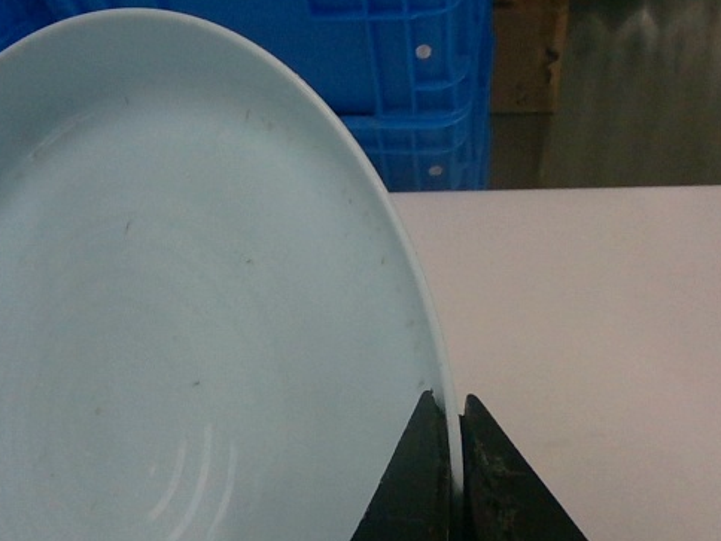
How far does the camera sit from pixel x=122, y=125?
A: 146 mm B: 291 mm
A: 146 mm
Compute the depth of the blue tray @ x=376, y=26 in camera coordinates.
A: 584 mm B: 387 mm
B: 387 mm
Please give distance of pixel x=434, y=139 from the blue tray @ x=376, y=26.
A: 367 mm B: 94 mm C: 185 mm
B: 94 mm
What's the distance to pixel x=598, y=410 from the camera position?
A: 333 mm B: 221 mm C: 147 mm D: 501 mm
A: 333 mm
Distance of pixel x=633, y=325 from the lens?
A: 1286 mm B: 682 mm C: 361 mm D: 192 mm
C: 361 mm
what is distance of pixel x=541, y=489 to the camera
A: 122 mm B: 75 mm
B: 75 mm
